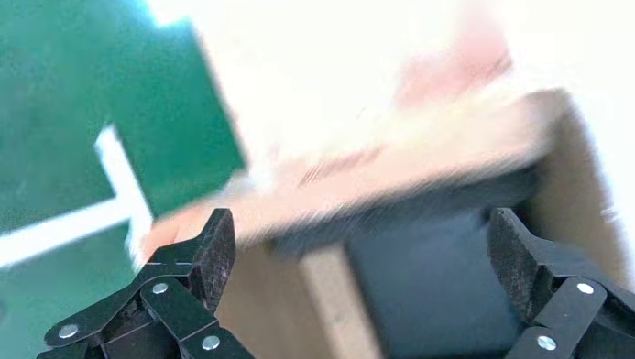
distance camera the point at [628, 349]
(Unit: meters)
0.091 m
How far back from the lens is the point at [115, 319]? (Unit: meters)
0.098 m
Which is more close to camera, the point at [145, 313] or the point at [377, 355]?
The point at [145, 313]
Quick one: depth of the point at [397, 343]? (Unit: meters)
0.478 m
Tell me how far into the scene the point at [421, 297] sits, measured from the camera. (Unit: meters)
0.451 m
